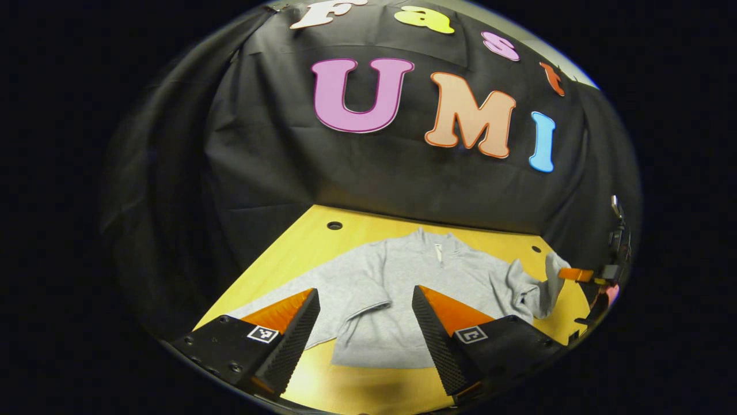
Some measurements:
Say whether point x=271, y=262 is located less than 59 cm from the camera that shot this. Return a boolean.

True

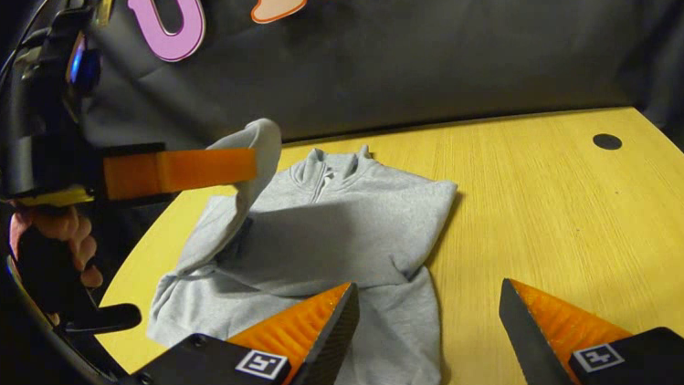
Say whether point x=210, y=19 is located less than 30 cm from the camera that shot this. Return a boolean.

False

